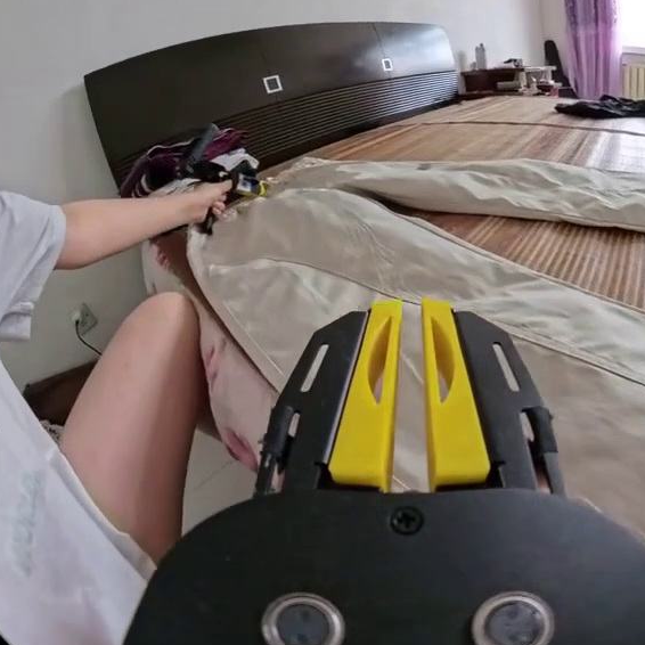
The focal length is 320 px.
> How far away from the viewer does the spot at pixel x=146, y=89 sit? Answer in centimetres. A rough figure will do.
Around 95 cm.
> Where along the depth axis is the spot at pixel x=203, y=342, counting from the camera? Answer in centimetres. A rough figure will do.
It's about 45 cm away.
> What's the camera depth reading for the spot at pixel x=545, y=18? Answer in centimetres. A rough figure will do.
187 cm, roughly.
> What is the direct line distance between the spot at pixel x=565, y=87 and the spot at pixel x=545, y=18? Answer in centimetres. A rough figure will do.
About 91 cm, straight-line.
